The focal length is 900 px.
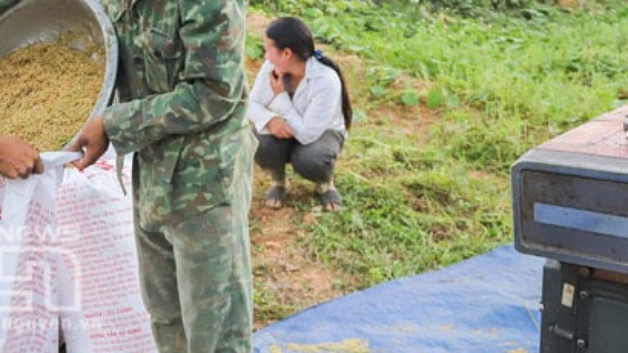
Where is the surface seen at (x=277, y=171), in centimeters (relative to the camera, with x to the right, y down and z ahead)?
(-20, -3, 481)

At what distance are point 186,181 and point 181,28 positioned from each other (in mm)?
363

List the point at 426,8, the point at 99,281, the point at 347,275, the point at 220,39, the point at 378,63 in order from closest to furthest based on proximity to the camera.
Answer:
the point at 220,39
the point at 99,281
the point at 347,275
the point at 378,63
the point at 426,8

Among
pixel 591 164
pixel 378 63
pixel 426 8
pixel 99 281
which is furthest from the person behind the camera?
pixel 426 8

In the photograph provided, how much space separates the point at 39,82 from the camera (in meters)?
2.34

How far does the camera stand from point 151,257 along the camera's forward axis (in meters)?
2.30

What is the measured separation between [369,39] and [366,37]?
0.37 ft

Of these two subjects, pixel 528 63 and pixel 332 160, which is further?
pixel 528 63

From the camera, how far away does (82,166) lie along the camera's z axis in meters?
2.09

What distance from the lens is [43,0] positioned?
232cm

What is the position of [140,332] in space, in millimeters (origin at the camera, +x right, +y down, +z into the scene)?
(-557, 500, 2853)

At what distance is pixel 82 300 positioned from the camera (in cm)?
274

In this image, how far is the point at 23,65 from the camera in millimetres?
2387

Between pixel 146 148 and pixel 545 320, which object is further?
pixel 146 148

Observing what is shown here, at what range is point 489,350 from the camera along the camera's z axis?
10.6ft

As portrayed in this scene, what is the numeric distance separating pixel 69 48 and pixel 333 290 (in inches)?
74.2

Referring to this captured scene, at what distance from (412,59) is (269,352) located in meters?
4.72

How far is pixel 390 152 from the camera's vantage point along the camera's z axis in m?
5.54

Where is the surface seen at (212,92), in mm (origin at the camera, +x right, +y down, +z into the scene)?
(-229, -189, 2009)

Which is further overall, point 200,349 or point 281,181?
point 281,181

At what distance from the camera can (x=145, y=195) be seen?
215 centimetres

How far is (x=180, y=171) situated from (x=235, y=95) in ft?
0.72

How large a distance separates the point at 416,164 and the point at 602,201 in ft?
12.6
